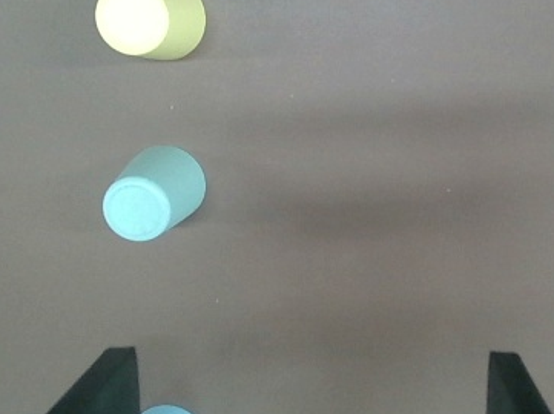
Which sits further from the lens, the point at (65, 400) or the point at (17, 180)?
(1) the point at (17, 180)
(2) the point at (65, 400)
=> 1
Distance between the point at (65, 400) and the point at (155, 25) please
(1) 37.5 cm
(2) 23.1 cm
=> 1
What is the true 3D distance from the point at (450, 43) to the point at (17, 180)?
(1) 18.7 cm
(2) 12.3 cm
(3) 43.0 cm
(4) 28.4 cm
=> 3
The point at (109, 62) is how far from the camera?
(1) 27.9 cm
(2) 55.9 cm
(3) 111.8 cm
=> 2
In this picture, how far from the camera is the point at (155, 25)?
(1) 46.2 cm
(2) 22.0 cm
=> 1
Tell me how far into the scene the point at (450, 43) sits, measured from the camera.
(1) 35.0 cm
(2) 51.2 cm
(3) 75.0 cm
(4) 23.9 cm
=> 2
